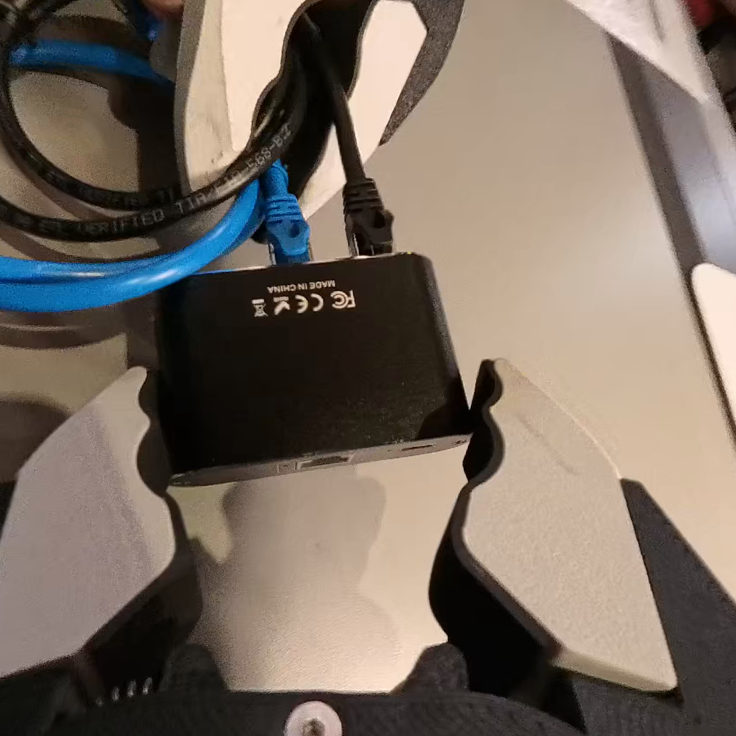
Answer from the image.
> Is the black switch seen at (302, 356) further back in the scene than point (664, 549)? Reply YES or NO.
YES.
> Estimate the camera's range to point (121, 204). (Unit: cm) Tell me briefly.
14.7 centimetres or so.
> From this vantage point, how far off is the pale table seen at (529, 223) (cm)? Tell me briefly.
Looks like 30.9 centimetres.
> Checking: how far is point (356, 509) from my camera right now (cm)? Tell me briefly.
Looks like 17.9 centimetres.
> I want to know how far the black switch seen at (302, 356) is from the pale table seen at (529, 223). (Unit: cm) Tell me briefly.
23.5 centimetres
